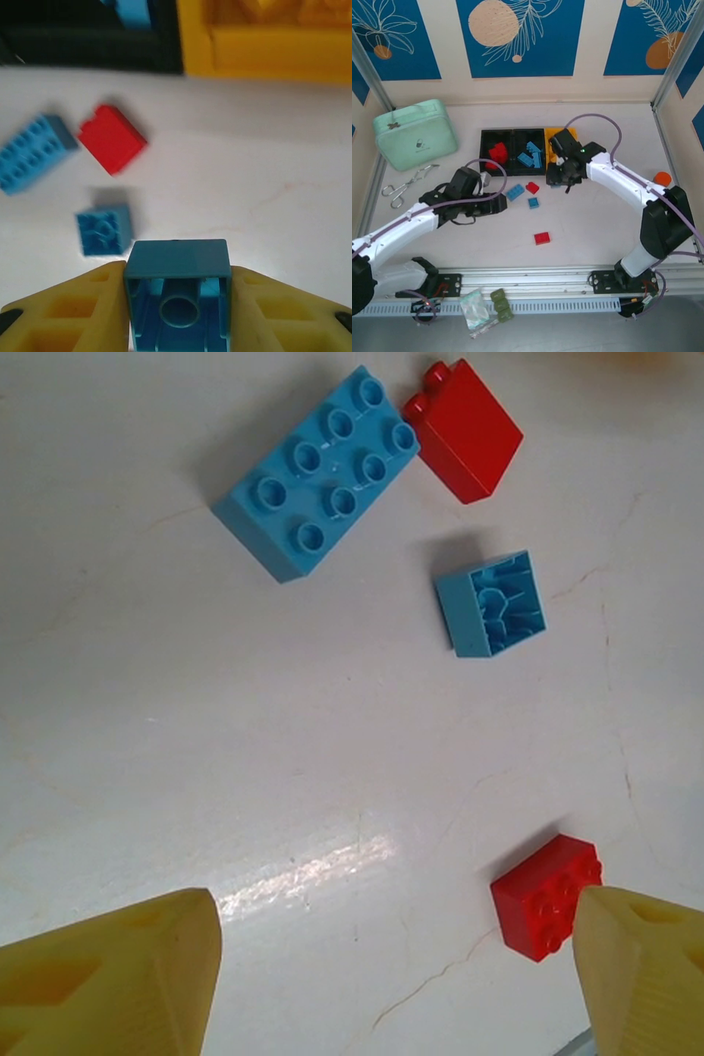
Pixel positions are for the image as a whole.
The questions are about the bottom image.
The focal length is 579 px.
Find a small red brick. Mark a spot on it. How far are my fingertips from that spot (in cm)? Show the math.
Where the fingertips would meet: at (396, 917), depth ≈ 9.4 cm
Small red brick: at (546, 898), depth ≈ 23.8 cm
Ahead = object depth − fingertip depth = 23.8 − 9.4 = 14.4 cm
Right of the fingertips ≈ 6.5 cm
Down from the fingertips ≈ 4.6 cm
Straight-line distance = √(ahead² + right² + down²) = √(14.4² + 6.5² + 4.6²) = 16.5 cm
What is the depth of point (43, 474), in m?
0.149
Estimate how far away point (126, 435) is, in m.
0.159
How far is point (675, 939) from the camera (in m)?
0.071
